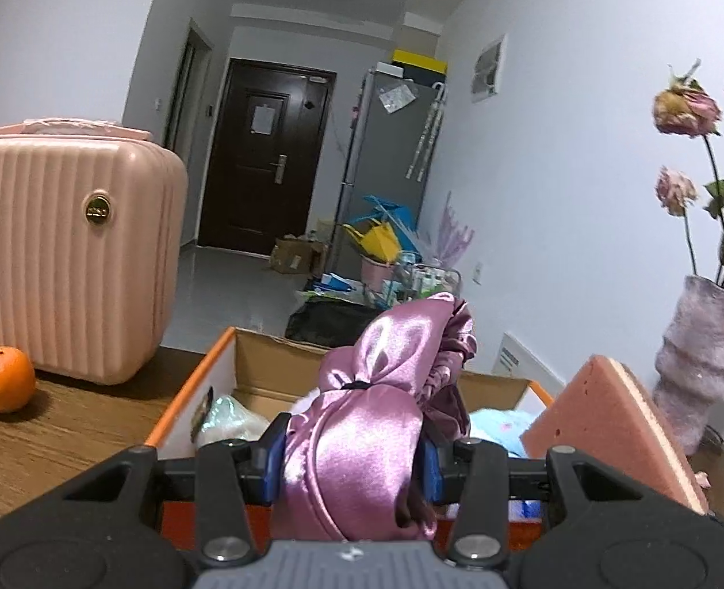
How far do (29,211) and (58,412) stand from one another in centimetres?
18.5

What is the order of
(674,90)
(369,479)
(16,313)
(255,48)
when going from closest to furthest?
(369,479)
(674,90)
(16,313)
(255,48)

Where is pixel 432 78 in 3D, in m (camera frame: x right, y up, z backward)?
(0.509, 1.556, -2.788)

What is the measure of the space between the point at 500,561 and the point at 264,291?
3.509 meters

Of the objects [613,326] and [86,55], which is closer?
[613,326]

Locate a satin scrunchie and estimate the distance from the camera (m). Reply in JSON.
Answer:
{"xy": [373, 392], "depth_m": 0.129}

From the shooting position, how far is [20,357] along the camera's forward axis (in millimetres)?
291

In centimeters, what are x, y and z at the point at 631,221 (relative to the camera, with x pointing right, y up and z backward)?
(68.0, 19.1, -92.4)

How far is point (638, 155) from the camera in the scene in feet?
2.973

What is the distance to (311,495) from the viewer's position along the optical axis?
0.106 metres

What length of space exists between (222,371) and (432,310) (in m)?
0.271

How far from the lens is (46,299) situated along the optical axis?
32.1 cm

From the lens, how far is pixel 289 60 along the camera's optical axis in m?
4.117

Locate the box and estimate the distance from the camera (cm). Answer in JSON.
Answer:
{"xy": [190, 392], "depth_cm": 28.3}

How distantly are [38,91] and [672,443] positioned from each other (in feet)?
10.470

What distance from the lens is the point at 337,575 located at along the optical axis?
5.2 cm

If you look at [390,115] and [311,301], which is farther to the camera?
[390,115]

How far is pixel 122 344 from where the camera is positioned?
34.8 centimetres

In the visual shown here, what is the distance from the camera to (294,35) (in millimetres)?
4027
